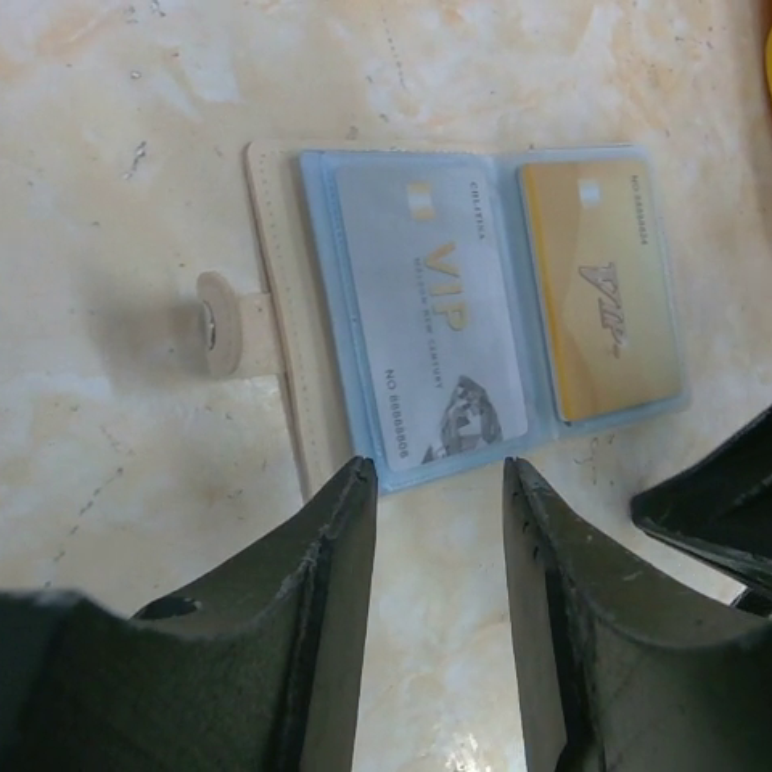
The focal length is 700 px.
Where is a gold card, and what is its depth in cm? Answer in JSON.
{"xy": [589, 197], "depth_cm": 23.5}
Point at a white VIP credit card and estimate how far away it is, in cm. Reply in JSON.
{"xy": [418, 224], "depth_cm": 20.3}
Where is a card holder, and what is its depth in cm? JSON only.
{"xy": [494, 256], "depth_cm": 21.9}
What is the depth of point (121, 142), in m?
0.170
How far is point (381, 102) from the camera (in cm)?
20.9
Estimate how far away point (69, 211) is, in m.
0.163
